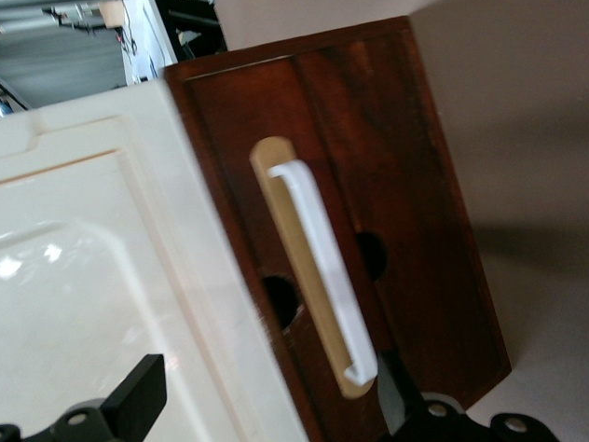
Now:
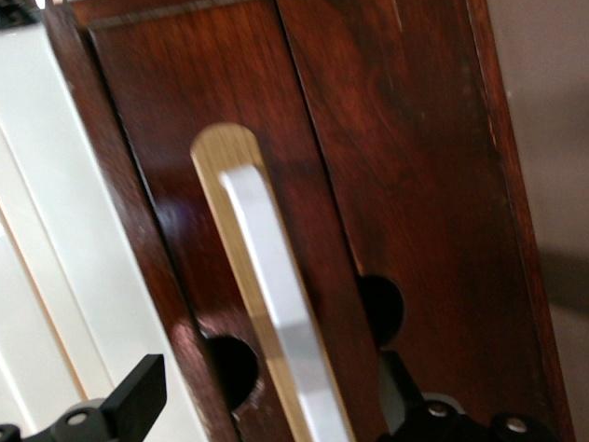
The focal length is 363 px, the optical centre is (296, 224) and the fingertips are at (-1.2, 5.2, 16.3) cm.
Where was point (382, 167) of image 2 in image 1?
[366, 161]
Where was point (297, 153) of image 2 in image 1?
[314, 154]
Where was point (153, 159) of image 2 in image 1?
[229, 160]
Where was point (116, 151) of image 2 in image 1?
[208, 155]
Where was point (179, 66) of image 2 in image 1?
[241, 101]
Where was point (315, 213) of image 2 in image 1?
[327, 192]
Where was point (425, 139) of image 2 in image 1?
[391, 143]
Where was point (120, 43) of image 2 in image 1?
[207, 88]
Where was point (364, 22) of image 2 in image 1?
[350, 72]
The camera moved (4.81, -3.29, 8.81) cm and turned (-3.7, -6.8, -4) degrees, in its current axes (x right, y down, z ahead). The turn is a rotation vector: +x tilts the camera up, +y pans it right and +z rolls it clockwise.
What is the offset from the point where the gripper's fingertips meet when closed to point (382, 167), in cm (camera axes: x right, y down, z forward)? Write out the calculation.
In image 1: (366, 161)
Lens distortion: small
Corrected for the turn = (366, 161) rotated by (3.7, 6.8, 4) degrees = (419, 141)
Parallax in x = 419 − 382 = 37 px
Pixels from centre = 419 − 296 = 123 px
Depth = (focal length × move right − pixels from centre × move ahead) ÷ parallax = (363 × 4.81 − 123 × 8.81) ÷ 37 = (1746.03 − 1083.63) ÷ 37 = 662.4 ÷ 37 = 17.9 cm
Right of the camera = (x − centre x) × depth ÷ focal length = (382 − 296) × 17.9 ÷ 363 = 4.2 cm
Down from the camera = (y − centre y) × depth ÷ focal length = (167 − 224) × 17.9 ÷ 363 = -2.8 cm
Offset = (right, down, depth) − fingertips = (4.2, -2.8, 17.9) − (-1.2, 5.2, 16.3) = (5.4, -8.0, 1.6) cm
Is that point where the fingertips would close? no
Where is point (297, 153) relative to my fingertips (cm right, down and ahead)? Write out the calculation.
In image 1: (314, 154)
Lens distortion: small
Corrected for the turn = (314, 154) rotated by (3.7, 6.8, 4) degrees = (364, 131)
Parallax in x = 364 − 297 = 67 px
Pixels from centre = 364 − 296 = 68 px
Depth = (focal length × move right − pixels from centre × move ahead) ÷ parallax = (363 × 4.81 − 68 × 8.81) ÷ 67 = (1746.03 − 599.08) ÷ 67 = 1146.95 ÷ 67 = 17.1 cm
Right of the camera = (x − centre x) × depth ÷ focal length = (297 − 296) × 17.1 ÷ 363 = 0.0 cm
Down from the camera = (y − centre y) × depth ÷ focal length = (153 − 224) × 17.1 ÷ 363 = -3.3 cm
Offset = (right, down, depth) − fingertips = (0.0, -3.3, 17.1) − (-1.2, 5.2, 16.3) = (1.2, -8.5, 0.8) cm
Is that point where the fingertips would close? no
